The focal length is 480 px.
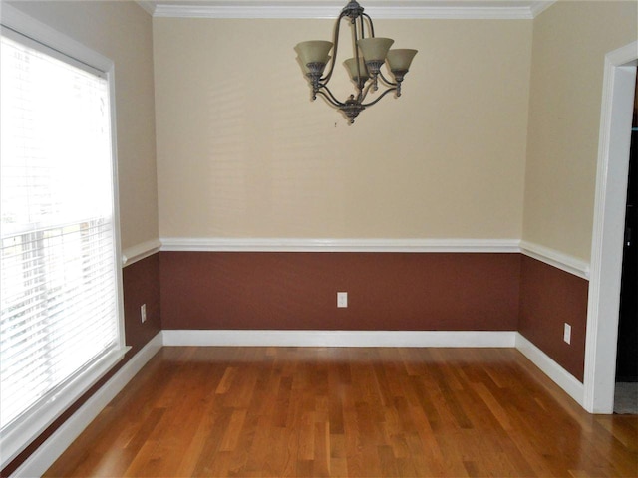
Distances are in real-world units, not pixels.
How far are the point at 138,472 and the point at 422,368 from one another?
6.69 ft

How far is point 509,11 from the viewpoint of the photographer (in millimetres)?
3646

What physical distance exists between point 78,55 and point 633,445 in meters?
3.56

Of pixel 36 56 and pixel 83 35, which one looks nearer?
pixel 36 56

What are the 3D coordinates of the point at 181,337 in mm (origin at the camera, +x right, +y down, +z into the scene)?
(-1138, 816, 4012)

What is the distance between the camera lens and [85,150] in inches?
106

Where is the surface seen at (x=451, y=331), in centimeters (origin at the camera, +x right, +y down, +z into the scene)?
(109, 76, 398)

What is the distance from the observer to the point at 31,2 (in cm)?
214

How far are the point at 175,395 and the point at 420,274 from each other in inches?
81.3

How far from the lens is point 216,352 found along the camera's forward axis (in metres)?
3.87

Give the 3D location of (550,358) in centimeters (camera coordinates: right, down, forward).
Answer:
(163, 84, 339)

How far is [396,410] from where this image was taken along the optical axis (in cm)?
290

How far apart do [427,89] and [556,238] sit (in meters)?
1.47

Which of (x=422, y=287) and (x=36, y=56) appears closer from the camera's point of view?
(x=36, y=56)

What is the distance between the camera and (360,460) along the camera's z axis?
2.41 meters

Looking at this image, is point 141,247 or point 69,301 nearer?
point 69,301

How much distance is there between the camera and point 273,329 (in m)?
3.99

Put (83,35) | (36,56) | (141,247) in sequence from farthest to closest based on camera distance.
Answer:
(141,247) > (83,35) > (36,56)

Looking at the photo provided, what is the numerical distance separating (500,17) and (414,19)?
2.16 ft

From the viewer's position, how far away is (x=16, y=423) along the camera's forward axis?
6.79ft

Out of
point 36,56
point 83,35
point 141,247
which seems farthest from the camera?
point 141,247

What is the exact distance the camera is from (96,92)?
281 centimetres

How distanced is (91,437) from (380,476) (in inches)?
61.0
